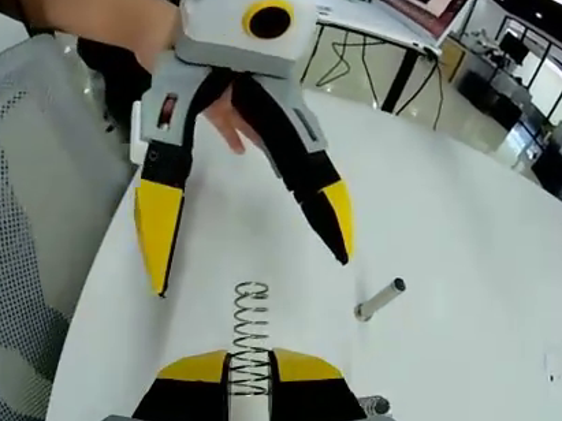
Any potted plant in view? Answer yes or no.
No
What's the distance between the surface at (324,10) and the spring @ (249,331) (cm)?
Approximately 50.3 cm
